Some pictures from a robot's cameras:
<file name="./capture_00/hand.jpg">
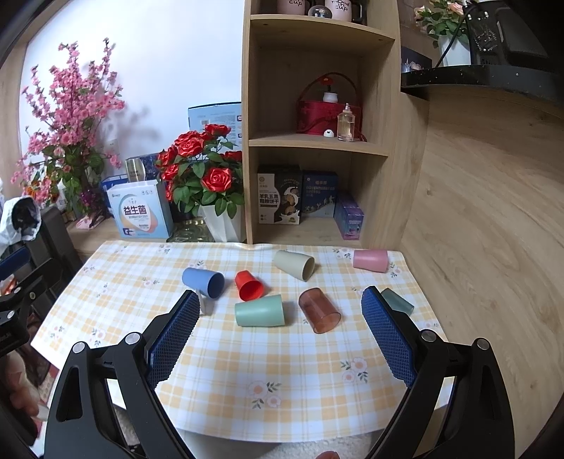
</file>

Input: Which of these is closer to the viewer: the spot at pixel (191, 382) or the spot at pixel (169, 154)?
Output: the spot at pixel (191, 382)
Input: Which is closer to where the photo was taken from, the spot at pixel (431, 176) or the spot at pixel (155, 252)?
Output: the spot at pixel (431, 176)
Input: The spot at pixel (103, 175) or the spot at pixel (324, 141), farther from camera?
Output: the spot at pixel (103, 175)
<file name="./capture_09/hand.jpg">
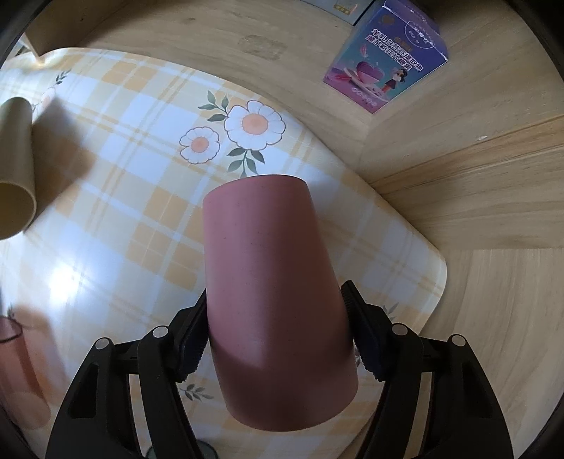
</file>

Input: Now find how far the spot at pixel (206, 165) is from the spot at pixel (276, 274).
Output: approximately 87 mm
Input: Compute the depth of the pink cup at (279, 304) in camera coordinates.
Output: approximately 75 mm
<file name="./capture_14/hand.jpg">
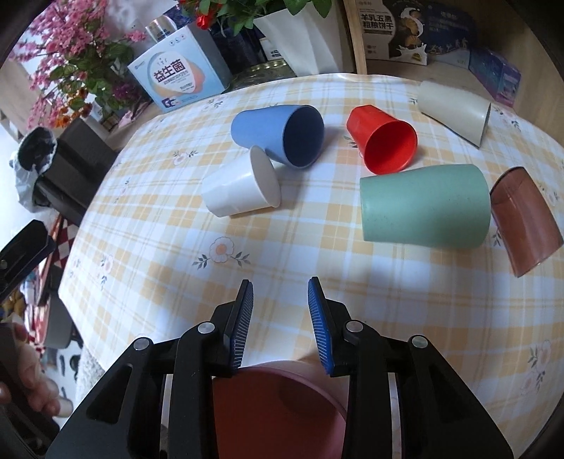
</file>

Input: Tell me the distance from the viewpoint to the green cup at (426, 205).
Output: approximately 124 mm
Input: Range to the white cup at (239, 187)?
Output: approximately 188 mm
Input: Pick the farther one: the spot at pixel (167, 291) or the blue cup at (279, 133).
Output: the spot at pixel (167, 291)
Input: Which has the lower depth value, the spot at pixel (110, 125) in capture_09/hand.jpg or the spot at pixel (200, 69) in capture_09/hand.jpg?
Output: the spot at pixel (110, 125) in capture_09/hand.jpg
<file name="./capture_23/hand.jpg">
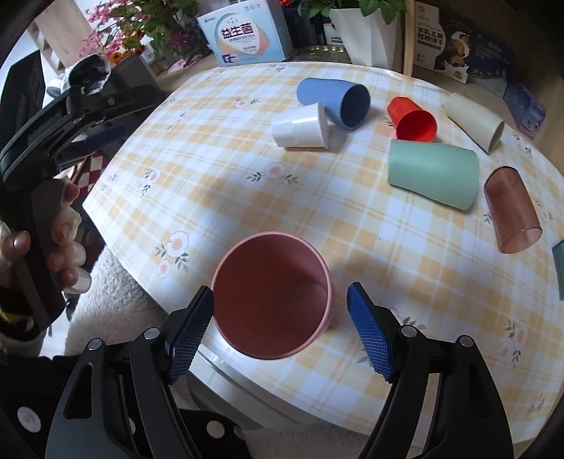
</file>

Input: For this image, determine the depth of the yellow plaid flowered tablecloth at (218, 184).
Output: approximately 294 mm
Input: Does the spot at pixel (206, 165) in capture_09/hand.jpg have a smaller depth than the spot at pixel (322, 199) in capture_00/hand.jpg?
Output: yes
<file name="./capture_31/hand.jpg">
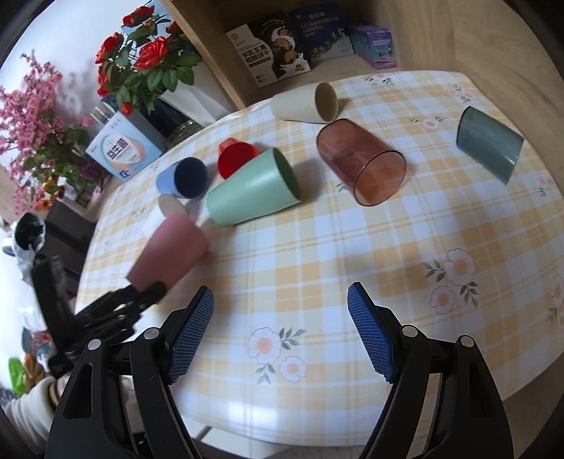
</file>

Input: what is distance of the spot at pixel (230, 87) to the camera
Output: approximately 377 mm
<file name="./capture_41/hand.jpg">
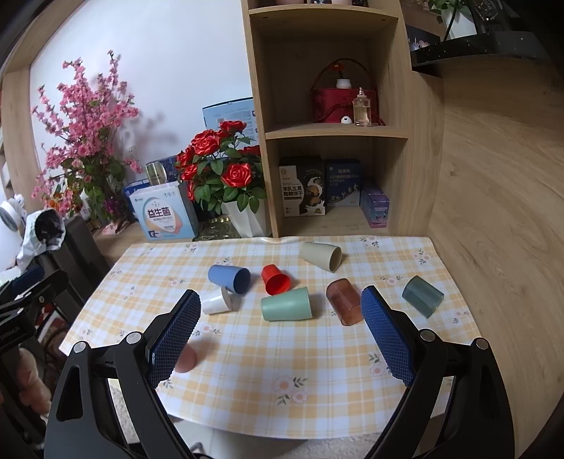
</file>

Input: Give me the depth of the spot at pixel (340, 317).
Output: approximately 418 mm
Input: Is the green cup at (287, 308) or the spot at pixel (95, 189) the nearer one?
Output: the green cup at (287, 308)
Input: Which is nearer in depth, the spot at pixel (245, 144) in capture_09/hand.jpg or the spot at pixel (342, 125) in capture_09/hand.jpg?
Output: the spot at pixel (245, 144) in capture_09/hand.jpg
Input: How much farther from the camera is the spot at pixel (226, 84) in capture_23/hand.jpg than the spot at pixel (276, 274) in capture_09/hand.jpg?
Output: 369 mm
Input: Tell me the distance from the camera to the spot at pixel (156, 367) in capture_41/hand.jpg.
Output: approximately 64 mm
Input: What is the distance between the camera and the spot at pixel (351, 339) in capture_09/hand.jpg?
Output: approximately 85 mm
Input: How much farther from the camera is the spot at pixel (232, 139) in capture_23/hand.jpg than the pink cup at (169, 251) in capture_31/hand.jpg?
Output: 107 mm
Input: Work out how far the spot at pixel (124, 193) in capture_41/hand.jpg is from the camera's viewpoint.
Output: approximately 978 mm
